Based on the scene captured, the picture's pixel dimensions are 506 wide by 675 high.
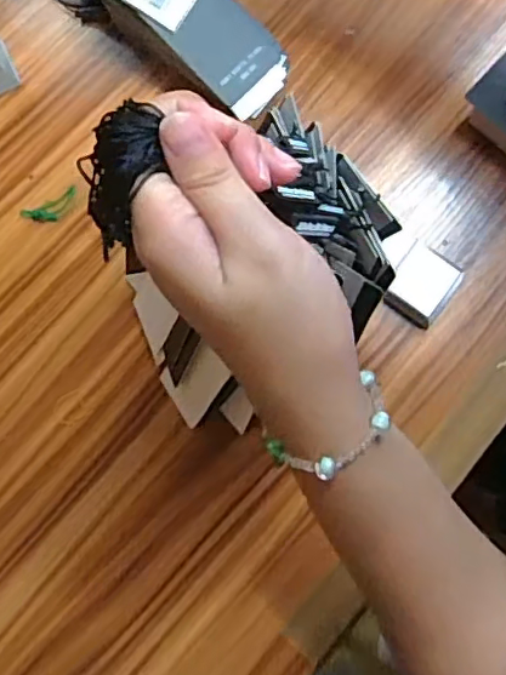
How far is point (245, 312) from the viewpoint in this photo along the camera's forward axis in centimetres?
21.0

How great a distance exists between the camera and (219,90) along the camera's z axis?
0.408 m

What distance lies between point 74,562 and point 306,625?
0.457 feet

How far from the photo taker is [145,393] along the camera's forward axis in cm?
43.6

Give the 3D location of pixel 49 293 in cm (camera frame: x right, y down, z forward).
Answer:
(-13.1, -3.1, 44.7)

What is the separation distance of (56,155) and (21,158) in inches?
1.02

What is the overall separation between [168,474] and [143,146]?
0.268 metres

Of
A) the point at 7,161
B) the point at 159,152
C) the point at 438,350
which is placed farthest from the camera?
the point at 7,161

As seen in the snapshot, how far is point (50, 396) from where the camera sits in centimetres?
43.9

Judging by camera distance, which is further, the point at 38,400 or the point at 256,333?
the point at 38,400

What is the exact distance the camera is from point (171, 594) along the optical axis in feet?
1.401

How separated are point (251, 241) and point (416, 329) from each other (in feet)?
0.771

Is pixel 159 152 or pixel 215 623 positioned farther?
pixel 215 623

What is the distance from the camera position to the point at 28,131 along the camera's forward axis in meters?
0.458

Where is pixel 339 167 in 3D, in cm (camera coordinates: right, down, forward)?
(4.2, -8.3, 31.6)

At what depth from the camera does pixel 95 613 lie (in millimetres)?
428

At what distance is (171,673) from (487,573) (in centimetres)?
19.9

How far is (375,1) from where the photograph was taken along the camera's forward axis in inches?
17.66

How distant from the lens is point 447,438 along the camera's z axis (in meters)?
0.403

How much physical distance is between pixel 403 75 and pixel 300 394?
1.006ft

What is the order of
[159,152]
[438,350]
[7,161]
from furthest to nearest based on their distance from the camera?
1. [7,161]
2. [438,350]
3. [159,152]

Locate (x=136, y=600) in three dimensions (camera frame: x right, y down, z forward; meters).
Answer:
(-0.066, 0.148, 0.429)

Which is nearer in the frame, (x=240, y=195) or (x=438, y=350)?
(x=240, y=195)
